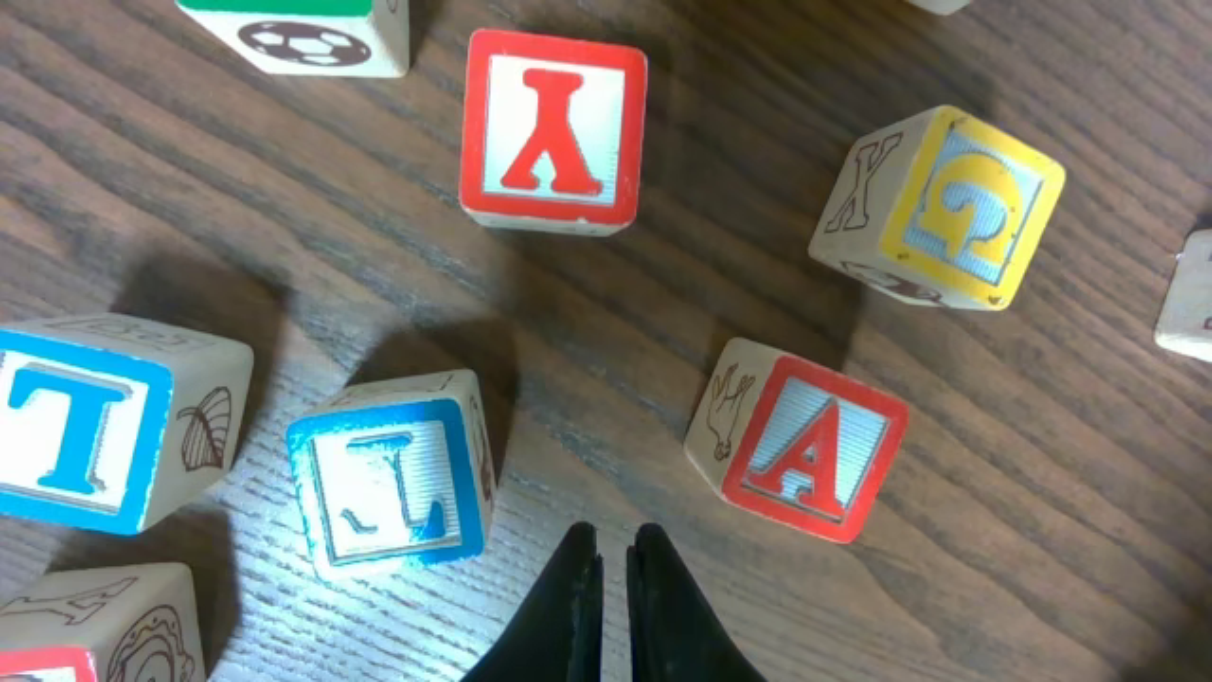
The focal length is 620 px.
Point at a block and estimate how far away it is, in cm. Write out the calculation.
Location: (944, 196)
Edges: (844, 163), (1033, 255)
Size in the image = √((1033 − 844)² + (255 − 163)²) = 210 px
Physical size ≈ 4.1 cm
Distance from the camera = focal length × physical size ÷ size in the image = 620 × 4.1 ÷ 210 = 12.1 cm
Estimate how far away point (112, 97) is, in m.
0.12
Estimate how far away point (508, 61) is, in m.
0.10
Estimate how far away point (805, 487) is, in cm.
11.5
